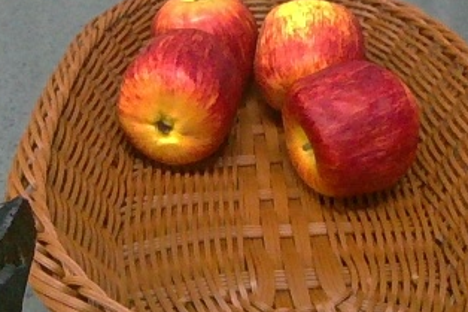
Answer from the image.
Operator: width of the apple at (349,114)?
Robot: 6.9 cm
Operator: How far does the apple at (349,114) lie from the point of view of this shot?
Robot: 28.4 cm
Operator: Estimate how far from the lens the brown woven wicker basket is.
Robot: 25.8 cm
